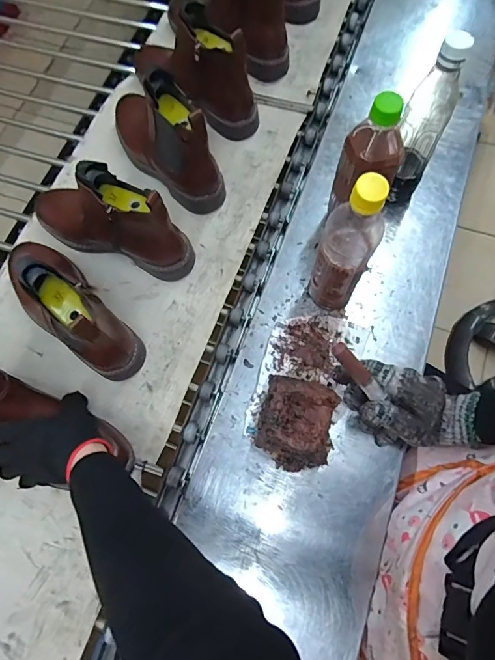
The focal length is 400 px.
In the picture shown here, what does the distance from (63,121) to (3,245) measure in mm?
260

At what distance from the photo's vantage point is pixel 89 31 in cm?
81.2

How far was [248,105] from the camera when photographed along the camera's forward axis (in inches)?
24.78

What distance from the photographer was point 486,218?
64.56 inches

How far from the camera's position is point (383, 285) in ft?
1.804

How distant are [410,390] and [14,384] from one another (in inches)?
16.99

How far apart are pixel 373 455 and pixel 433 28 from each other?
2.428 ft

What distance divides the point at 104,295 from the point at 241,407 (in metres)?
0.268

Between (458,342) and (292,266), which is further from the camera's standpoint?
(458,342)

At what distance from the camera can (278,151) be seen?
26.35 inches

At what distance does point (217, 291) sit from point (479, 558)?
42.4cm

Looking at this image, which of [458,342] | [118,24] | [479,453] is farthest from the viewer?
[458,342]

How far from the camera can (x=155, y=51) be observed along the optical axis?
2.298 ft

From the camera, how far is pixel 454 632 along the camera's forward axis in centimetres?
31.2

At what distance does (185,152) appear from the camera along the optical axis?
0.535 m

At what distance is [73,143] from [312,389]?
1.970 ft

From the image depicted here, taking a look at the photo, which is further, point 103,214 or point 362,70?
point 362,70

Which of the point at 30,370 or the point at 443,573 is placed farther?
the point at 30,370

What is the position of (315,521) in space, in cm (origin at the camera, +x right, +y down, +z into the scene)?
(7.9, 22.2, 46.5)

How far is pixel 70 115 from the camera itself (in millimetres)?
727

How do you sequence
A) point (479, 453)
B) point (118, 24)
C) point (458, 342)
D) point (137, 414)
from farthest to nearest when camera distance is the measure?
point (458, 342) → point (118, 24) → point (137, 414) → point (479, 453)

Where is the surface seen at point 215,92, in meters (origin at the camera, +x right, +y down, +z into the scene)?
(-0.048, -0.364, 0.618)

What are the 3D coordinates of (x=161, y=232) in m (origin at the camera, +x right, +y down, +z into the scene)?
(-0.107, -0.121, 0.503)
